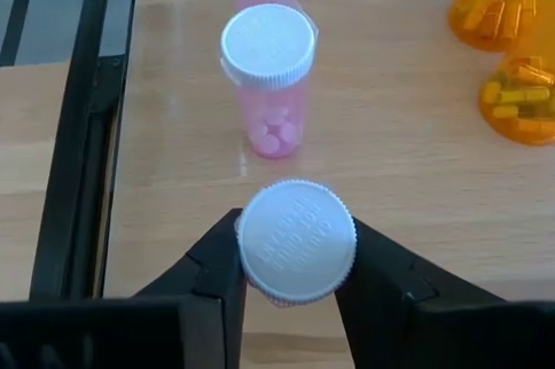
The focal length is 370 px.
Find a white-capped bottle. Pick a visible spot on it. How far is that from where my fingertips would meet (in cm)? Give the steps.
Where the fingertips would meet: pixel (288, 231), depth ≈ 11.0 cm
White-capped bottle: pixel (296, 241), depth ≈ 8.7 cm
Ahead = object depth - fingertip depth = 8.7 - 11.0 = -2.3 cm
Right of the fingertips ≈ 0.0 cm
Down from the fingertips ≈ -0.2 cm
Total distance = √(ahead² + right² + down²) = √((-2.3)² + 0.0² + (-0.2)²) = 2.3 cm
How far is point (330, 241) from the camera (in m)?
0.086
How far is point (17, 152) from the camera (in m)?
0.346
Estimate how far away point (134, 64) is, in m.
0.189
